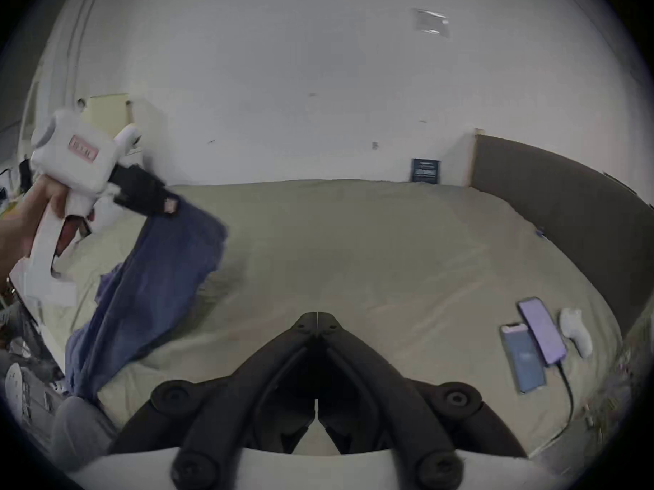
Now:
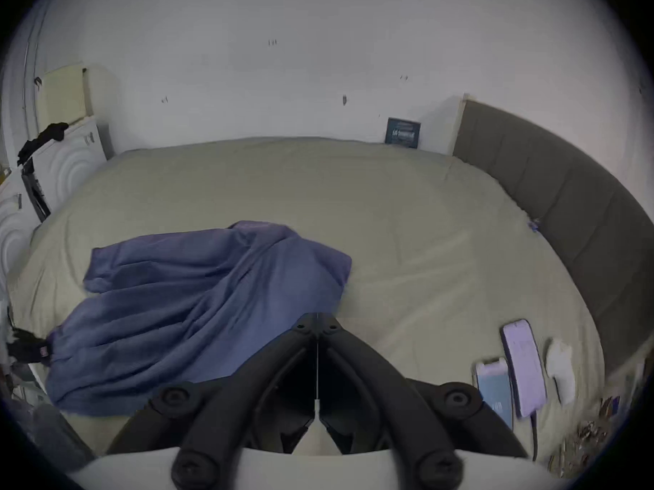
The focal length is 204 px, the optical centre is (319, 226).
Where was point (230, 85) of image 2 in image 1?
[275, 131]
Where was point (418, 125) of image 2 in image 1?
[438, 163]
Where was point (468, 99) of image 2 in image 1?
[479, 134]
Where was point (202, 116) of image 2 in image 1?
[249, 157]
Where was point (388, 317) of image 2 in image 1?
[433, 299]
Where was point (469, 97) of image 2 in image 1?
[480, 132]
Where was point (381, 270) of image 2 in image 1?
[423, 270]
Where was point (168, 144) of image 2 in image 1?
[215, 180]
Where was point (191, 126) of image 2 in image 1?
[238, 165]
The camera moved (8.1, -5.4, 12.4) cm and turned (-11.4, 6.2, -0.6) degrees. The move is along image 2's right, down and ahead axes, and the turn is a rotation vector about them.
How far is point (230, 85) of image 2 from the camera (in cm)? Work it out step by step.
In image 1: (275, 131)
Lens distortion: too large to triangulate
Depth by eye ≈ 76.5 cm
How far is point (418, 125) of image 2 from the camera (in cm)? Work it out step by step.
In image 1: (438, 163)
Lens distortion: too large to triangulate
Depth by eye ≈ 87.1 cm
